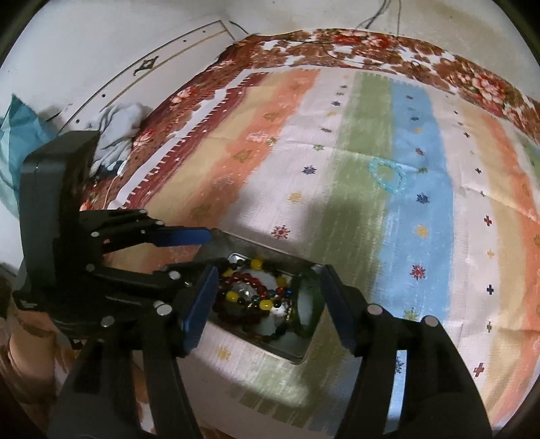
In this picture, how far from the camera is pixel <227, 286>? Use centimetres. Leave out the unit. 25
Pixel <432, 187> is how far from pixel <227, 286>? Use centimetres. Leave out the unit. 35
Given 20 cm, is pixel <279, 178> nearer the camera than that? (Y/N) N.
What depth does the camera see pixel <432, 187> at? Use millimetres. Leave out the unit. 259
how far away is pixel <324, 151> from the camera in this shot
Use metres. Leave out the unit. 0.35
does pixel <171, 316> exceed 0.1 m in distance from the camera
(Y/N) N.
